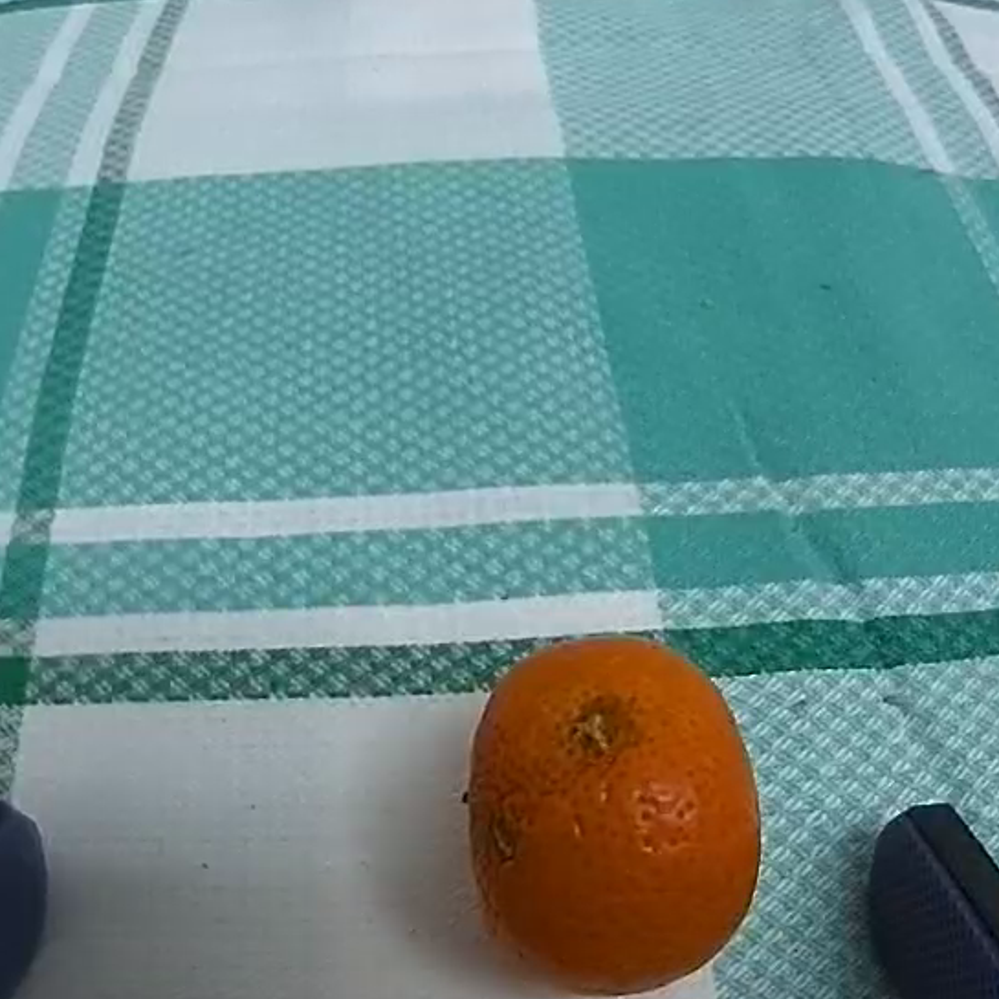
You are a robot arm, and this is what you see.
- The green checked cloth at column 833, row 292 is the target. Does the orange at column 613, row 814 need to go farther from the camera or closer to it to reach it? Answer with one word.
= farther
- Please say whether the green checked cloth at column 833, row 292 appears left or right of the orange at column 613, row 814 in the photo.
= right
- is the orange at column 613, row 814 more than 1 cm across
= Yes.
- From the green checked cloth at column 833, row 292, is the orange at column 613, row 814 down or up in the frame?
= down
